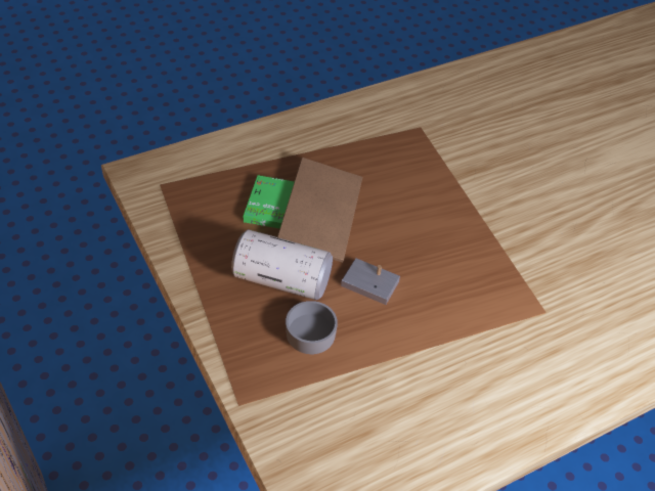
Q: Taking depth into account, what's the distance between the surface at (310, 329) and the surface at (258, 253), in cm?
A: 12
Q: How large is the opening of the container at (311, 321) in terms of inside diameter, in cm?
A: 6
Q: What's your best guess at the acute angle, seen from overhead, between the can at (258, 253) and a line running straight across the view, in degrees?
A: 17
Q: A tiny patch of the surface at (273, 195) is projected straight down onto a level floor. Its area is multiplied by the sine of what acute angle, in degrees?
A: 90
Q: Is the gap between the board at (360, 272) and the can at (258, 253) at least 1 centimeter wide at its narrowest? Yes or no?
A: Yes.
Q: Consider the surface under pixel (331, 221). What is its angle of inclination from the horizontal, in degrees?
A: 12
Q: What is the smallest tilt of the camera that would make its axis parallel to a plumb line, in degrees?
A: 41
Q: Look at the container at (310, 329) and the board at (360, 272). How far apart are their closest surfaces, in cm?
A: 6
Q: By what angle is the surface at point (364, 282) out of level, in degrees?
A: 1
